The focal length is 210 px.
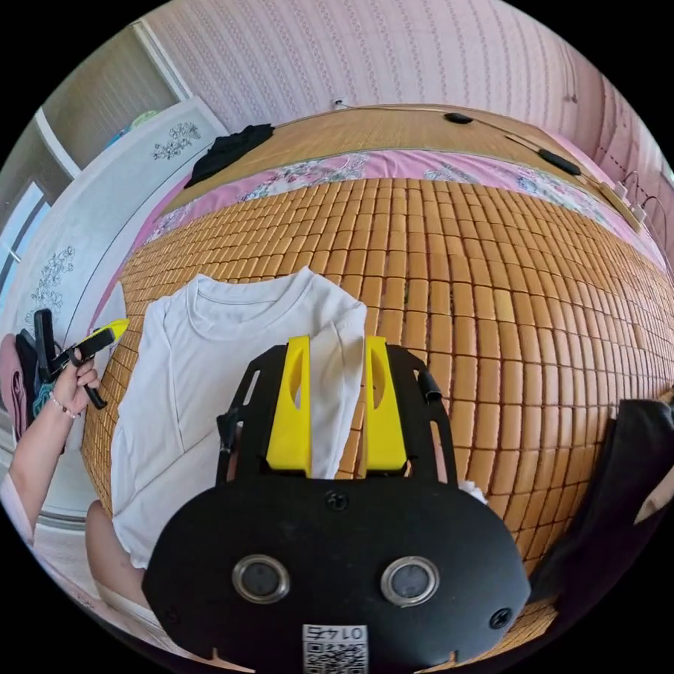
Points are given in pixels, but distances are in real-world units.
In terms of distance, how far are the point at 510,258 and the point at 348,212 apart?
22.7cm

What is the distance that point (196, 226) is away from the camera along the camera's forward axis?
423 millimetres

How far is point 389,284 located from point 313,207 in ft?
0.67

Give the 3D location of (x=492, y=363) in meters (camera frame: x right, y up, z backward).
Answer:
(0.137, -0.023, -0.153)

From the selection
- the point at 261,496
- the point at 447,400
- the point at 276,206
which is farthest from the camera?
the point at 276,206

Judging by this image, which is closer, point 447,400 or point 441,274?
point 447,400

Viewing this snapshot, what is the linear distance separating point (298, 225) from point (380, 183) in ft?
0.52

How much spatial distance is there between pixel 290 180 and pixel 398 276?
37.6 centimetres

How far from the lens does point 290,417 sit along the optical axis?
7.1cm

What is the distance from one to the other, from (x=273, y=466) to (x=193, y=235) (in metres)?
0.55

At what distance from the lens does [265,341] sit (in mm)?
217

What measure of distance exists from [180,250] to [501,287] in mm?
608

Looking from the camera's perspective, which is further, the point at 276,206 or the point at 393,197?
the point at 276,206

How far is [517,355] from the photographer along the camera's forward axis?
0.15 m

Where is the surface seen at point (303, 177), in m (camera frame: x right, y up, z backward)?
(-0.073, 0.343, -0.373)

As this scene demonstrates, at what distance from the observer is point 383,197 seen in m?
0.27

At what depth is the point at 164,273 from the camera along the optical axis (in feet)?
1.22

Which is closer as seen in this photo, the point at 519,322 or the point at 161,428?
the point at 519,322

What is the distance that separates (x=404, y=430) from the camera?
0.217ft

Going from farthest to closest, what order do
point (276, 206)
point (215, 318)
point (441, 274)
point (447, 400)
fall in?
1. point (276, 206)
2. point (215, 318)
3. point (441, 274)
4. point (447, 400)

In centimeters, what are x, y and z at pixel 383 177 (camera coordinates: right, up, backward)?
(8.1, 28.4, -30.3)

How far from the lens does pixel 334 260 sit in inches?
9.51

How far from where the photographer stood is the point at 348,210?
277 mm
